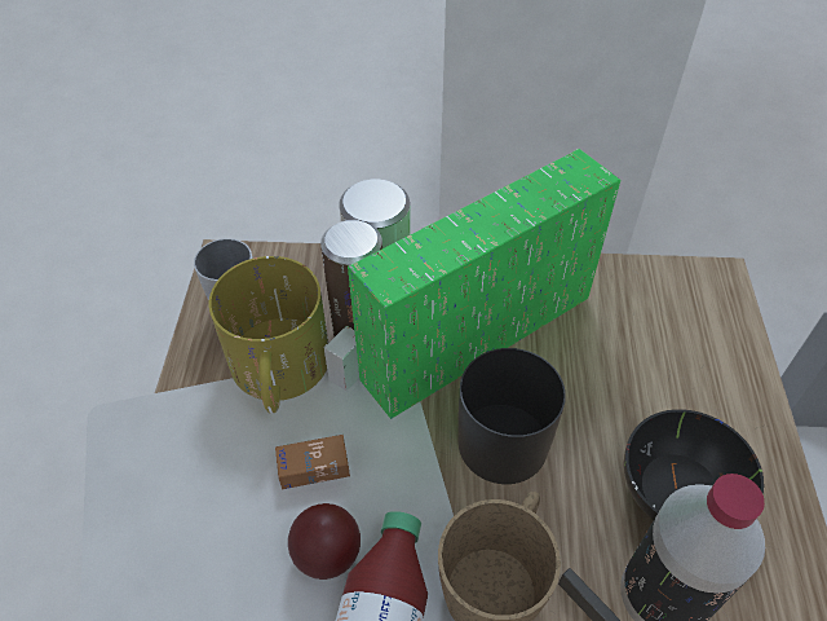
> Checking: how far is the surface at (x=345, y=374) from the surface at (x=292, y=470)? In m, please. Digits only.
0.10
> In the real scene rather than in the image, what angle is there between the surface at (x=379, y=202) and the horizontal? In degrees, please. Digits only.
0
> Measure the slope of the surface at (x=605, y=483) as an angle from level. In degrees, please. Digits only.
0
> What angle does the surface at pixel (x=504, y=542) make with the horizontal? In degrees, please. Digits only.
83
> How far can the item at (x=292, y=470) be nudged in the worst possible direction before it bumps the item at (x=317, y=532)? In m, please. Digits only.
0.04
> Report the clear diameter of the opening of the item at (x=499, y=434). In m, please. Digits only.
0.08
